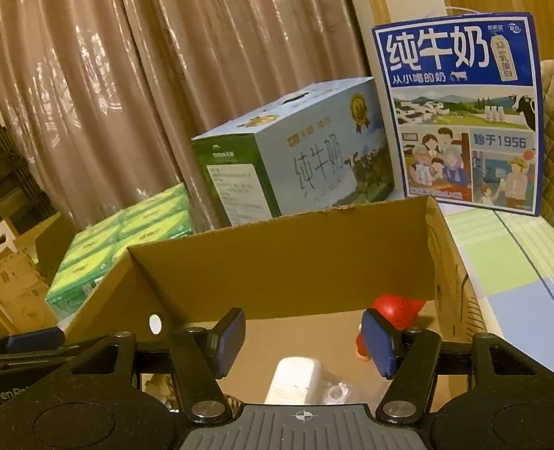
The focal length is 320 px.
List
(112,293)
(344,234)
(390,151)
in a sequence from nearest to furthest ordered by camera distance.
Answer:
(344,234) < (112,293) < (390,151)

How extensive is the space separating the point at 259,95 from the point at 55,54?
1056 mm

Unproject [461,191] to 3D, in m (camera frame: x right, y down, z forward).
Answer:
(0.271, -0.052, 0.425)

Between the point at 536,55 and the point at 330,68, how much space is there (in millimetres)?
1061

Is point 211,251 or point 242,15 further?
point 242,15

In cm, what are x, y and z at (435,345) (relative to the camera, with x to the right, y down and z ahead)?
(4.4, 3.4, 7.9)

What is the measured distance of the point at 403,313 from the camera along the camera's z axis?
268 millimetres

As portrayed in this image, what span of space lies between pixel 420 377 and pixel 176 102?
1.37m

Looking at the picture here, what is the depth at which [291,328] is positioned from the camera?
1.138 feet

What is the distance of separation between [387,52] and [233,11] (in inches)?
38.19

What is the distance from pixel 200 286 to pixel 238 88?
1101 millimetres

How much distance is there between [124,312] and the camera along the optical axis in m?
0.33

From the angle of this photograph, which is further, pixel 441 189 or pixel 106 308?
pixel 441 189

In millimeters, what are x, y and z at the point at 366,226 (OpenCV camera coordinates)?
(78, 1, 277)

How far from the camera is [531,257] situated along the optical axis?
30.2cm

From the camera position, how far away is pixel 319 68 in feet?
3.89

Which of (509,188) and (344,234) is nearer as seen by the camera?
(344,234)

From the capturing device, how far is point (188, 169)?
1338mm

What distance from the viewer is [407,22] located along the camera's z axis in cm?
34.3

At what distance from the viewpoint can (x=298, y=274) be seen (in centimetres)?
32.3

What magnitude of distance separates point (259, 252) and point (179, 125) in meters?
1.12

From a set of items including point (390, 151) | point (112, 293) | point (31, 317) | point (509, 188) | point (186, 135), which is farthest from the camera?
point (186, 135)

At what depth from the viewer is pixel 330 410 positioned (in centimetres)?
5.6
